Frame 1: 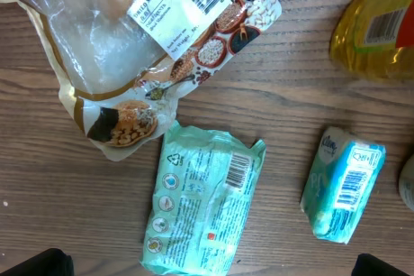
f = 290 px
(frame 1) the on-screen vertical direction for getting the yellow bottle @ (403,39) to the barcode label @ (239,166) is down
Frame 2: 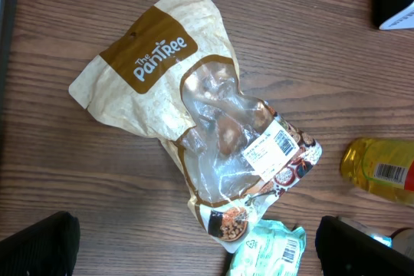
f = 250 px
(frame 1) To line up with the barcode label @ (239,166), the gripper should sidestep right.
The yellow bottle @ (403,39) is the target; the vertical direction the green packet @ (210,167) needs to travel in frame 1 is up.
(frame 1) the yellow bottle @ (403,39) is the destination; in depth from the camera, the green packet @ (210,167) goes closer
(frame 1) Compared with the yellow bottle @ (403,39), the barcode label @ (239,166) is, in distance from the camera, farther.
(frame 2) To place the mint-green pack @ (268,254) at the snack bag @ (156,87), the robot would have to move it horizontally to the left in the image.
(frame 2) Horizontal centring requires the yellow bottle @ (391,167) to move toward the left.
